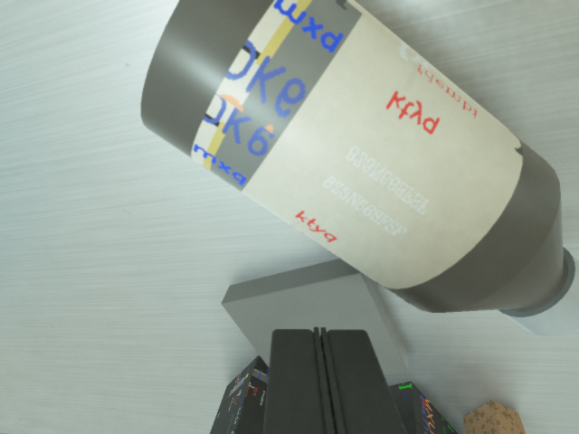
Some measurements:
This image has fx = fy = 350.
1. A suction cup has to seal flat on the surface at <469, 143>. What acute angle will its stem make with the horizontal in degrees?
39 degrees
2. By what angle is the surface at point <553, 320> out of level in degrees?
5 degrees
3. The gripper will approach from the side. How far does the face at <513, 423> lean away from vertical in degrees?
0 degrees
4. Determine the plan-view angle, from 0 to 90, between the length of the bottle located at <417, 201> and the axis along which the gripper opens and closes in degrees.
33 degrees
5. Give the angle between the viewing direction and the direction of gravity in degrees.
35 degrees
